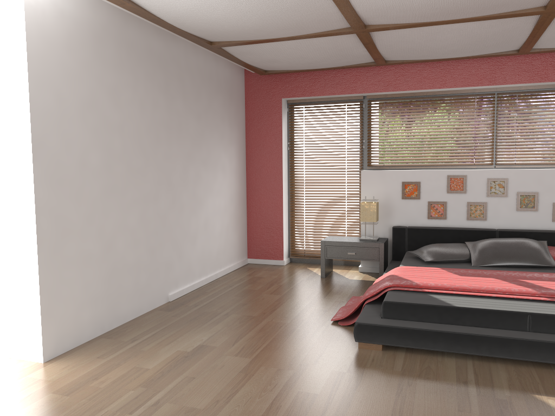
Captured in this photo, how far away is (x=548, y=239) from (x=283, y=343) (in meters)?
3.13

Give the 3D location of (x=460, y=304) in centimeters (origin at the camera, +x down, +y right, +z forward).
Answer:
(65, 124, 326)

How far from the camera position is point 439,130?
5567 millimetres

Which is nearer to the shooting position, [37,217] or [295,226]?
[37,217]

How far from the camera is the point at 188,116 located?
15.7 feet

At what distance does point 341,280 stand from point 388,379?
2.49 meters

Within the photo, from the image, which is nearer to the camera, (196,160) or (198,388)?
(198,388)

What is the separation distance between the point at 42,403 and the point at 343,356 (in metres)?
1.80

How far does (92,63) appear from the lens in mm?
3493

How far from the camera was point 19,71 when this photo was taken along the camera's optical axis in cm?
298

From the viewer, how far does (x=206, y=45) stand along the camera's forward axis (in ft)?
14.3

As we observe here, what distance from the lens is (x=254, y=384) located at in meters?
2.77

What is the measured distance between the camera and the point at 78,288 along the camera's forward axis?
3.40m

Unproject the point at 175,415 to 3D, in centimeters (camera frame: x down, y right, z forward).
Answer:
(105, -52, 244)

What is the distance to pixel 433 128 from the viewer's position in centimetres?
558

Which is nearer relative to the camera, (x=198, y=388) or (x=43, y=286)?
(x=198, y=388)

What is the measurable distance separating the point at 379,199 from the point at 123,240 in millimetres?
2984

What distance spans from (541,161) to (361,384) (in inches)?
148

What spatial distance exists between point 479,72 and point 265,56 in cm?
236

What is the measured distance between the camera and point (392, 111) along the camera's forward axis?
5717mm

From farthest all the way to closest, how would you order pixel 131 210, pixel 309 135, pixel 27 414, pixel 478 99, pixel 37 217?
pixel 309 135 → pixel 478 99 → pixel 131 210 → pixel 37 217 → pixel 27 414

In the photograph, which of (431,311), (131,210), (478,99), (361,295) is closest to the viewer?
(431,311)

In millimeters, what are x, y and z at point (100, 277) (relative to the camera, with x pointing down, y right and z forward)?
(520, -1332, 3617)
